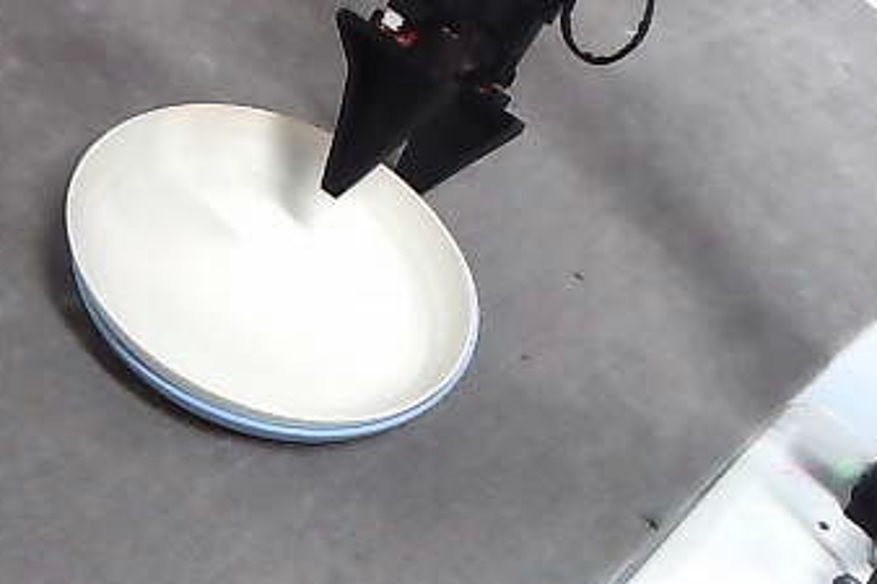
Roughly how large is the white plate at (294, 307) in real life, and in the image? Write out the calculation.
True size ≈ 20.3 cm
Opposite edges: (72, 178), (465, 361)
Size in the image = √((465 - 72)² + (361 - 178)²) = 434 px
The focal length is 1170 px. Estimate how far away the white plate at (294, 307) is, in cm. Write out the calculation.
Distance = focal length · true size / size in the image = 1170 · 20.3 / 434 = 54.7 cm
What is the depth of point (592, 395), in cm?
60.9
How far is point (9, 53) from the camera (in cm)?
64.7
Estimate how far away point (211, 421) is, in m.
0.527
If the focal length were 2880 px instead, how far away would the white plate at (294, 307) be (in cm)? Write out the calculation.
Distance = focal length · true size / size in the image = 2880 · 20.3 / 434 = 134.7 cm
